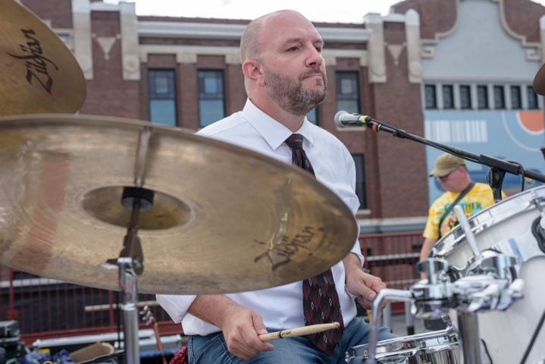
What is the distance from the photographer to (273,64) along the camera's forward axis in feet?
7.47

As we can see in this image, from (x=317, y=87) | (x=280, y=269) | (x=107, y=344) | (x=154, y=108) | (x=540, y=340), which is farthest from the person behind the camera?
(x=154, y=108)

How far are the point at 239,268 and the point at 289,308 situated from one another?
0.58m

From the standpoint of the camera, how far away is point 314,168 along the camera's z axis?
232 cm

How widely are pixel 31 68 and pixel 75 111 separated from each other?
0.21m

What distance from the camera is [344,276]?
2.32 metres

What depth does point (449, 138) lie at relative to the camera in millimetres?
19969

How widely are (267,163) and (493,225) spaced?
121cm

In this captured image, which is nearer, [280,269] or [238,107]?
[280,269]

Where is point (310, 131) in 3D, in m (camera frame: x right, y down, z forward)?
(0.15, -0.20, 2.40)

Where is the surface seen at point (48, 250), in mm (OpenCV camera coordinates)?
(-596, 182, 1578)

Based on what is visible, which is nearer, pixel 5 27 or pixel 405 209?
pixel 5 27

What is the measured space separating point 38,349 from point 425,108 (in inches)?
667

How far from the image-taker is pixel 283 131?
7.42ft

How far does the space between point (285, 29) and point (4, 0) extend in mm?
978

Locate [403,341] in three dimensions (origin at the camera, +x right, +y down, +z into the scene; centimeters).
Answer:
(40, 49, 182)

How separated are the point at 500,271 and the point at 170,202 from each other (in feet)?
2.52

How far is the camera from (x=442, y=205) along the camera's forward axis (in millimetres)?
5711

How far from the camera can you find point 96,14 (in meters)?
17.8

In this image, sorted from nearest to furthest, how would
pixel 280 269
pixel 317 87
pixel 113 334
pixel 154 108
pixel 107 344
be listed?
pixel 280 269 < pixel 317 87 < pixel 107 344 < pixel 113 334 < pixel 154 108

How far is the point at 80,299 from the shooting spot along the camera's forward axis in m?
10.7

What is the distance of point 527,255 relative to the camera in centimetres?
192
